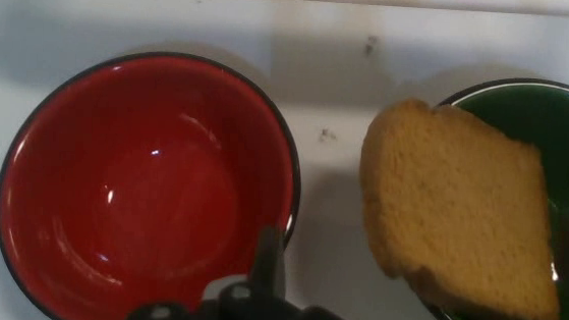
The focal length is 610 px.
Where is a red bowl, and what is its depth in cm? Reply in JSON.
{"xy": [146, 191], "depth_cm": 37.3}
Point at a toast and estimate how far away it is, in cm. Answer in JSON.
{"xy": [456, 211], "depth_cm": 29.6}
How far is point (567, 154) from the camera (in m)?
0.355
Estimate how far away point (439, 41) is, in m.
0.424
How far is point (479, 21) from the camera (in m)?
0.430
